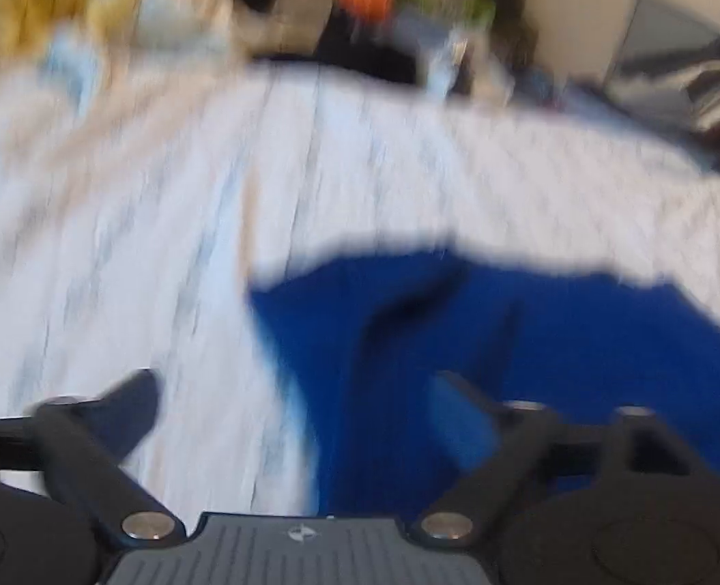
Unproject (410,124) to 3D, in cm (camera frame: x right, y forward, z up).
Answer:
(6.9, 64.0, 21.8)

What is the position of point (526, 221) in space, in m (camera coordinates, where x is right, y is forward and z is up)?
(0.174, 0.505, 0.071)

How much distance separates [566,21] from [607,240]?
2.58m

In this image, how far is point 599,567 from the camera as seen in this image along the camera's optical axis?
5.2cm

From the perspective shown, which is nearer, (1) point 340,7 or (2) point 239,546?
(2) point 239,546

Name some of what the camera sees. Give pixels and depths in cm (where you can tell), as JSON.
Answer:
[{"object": "white bedspread", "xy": [102, 246], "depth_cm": 31.8}, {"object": "blue garment", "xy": [544, 348]}]

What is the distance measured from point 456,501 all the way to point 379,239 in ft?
1.13

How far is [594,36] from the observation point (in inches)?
91.39

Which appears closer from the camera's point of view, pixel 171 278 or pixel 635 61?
pixel 171 278

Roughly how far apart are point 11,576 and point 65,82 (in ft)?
2.04

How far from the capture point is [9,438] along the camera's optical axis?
76 millimetres

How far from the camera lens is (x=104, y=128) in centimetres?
42.6

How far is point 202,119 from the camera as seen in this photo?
51.0cm

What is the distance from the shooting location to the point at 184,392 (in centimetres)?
25.3

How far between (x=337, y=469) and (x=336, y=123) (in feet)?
1.47

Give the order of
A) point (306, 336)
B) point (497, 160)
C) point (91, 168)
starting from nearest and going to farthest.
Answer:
1. point (306, 336)
2. point (91, 168)
3. point (497, 160)

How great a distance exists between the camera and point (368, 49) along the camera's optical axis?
793 mm

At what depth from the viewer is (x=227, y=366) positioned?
0.901 feet
